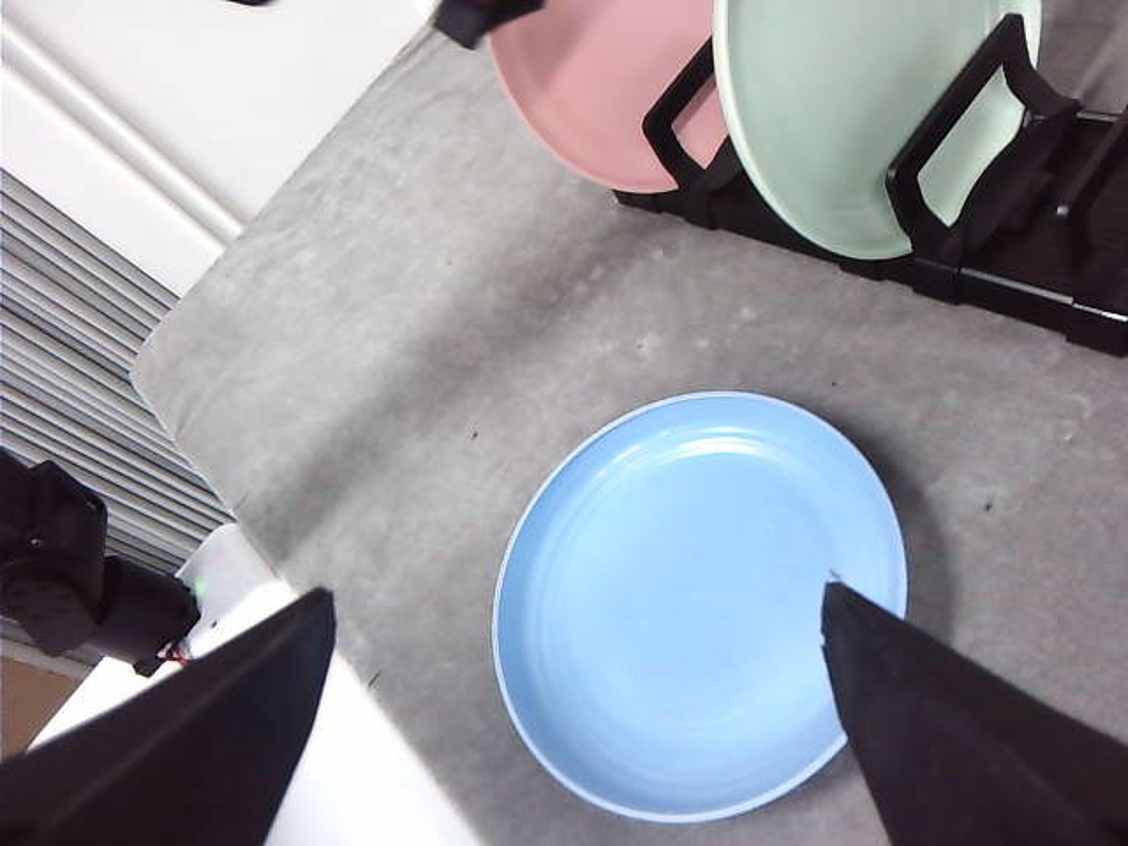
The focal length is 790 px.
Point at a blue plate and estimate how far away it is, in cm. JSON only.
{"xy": [672, 559], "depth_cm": 38.7}
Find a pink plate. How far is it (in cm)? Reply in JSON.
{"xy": [586, 66], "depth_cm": 49.1}
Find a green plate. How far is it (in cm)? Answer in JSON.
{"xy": [829, 83], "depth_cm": 37.1}
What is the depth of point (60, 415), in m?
1.434
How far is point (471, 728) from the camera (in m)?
0.405
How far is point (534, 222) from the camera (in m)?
0.597
